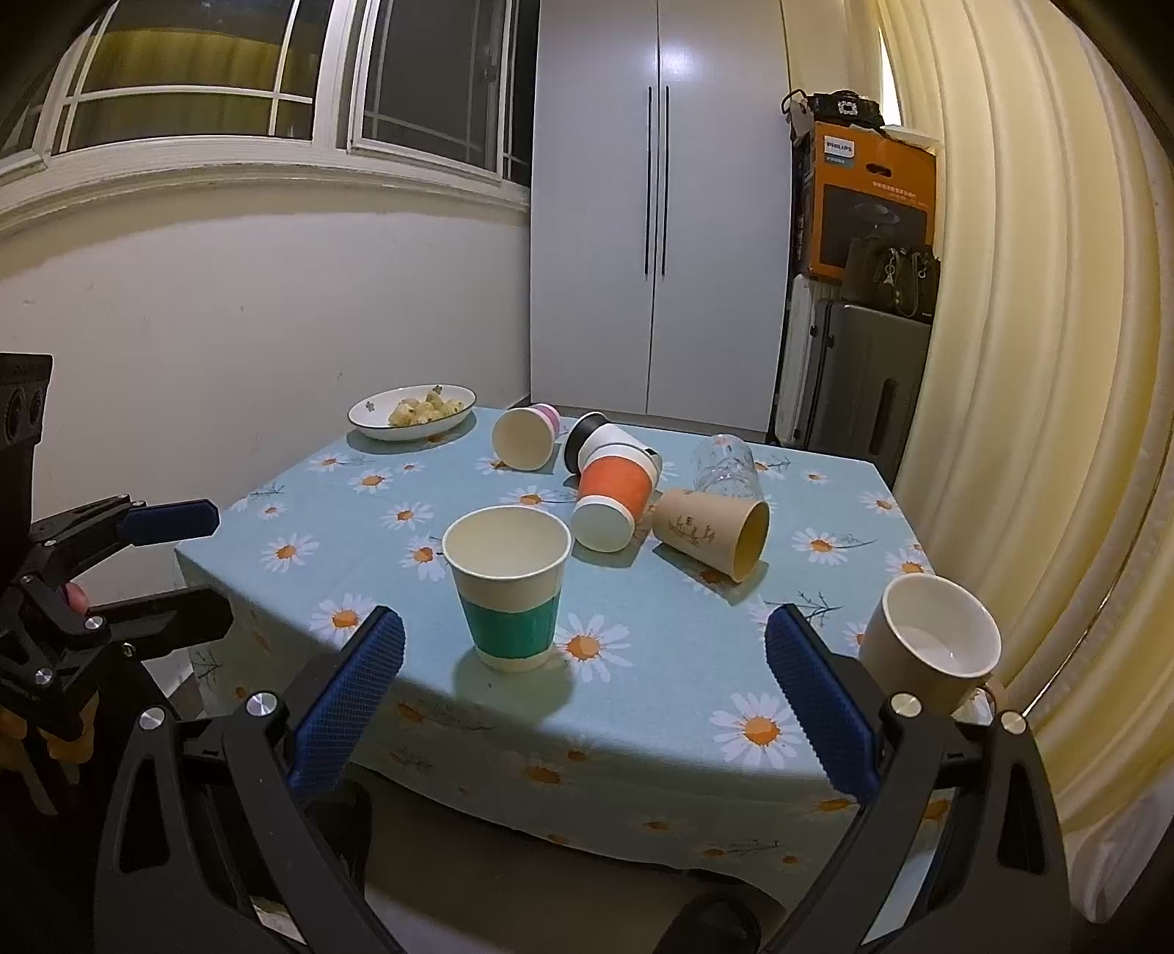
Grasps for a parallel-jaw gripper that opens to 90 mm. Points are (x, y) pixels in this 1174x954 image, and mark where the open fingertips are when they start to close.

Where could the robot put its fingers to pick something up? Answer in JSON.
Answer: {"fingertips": [[437, 583], [582, 571]]}

